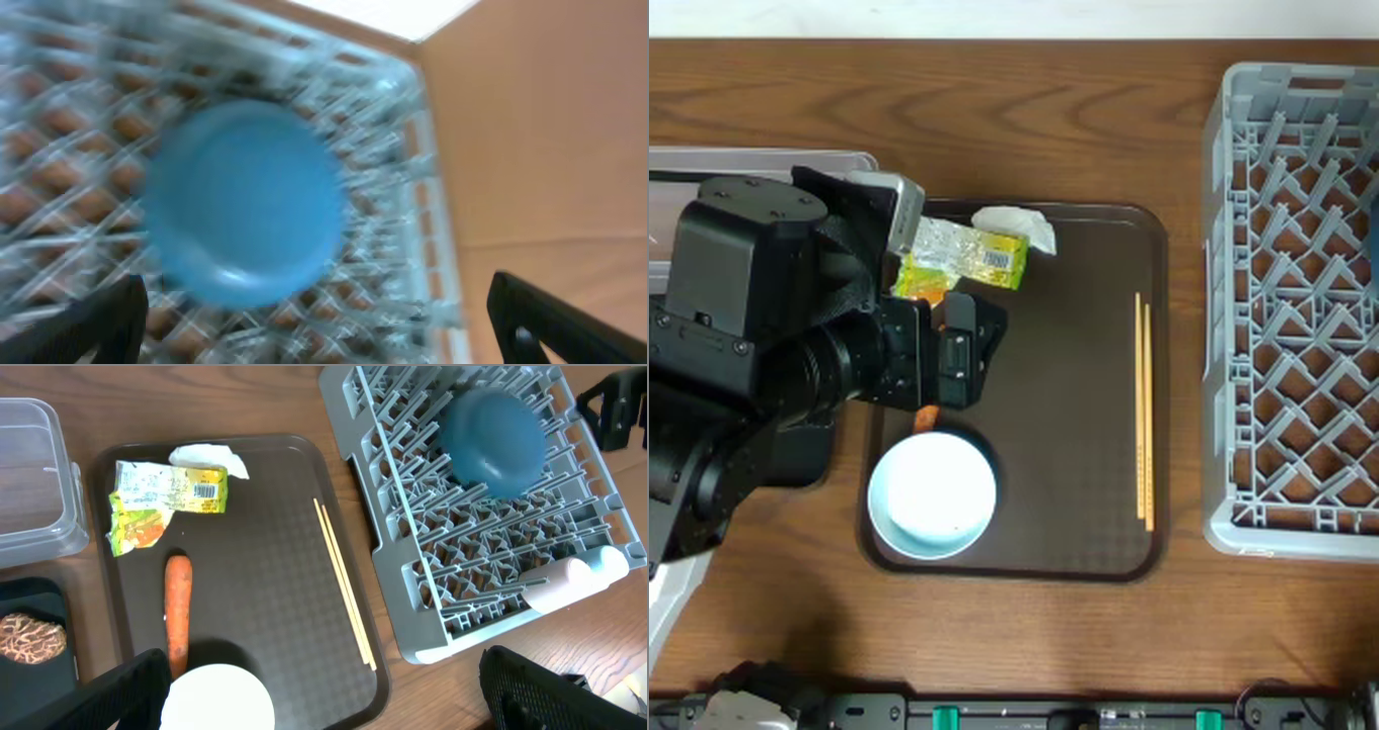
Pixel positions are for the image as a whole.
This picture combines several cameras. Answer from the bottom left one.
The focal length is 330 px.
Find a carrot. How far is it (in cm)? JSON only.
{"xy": [177, 614], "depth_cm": 36.0}
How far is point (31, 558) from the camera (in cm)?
32.9
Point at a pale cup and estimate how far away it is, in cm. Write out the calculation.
Pixel: (566, 579)
Endpoints: (554, 562), (570, 604)
Size in pixels = sqrt((570 - 554)^2 + (604 - 562)^2) = 45 px
Real size ≈ 7.0 cm
Distance from the camera = focal length * real size / size in pixels = 330 * 7.0 / 45 = 51.3 cm
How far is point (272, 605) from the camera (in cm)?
41.9
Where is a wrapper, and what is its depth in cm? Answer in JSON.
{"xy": [163, 502], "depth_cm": 37.8}
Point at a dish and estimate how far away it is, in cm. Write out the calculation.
Pixel: (490, 439)
Endpoints: (444, 416), (543, 468)
Size in pixels = sqrt((543 - 444)^2 + (468 - 416)^2) = 112 px
Real size ≈ 18.4 cm
Distance from the camera = focal length * real size / size in pixels = 330 * 18.4 / 112 = 54.2 cm
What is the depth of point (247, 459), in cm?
46.0
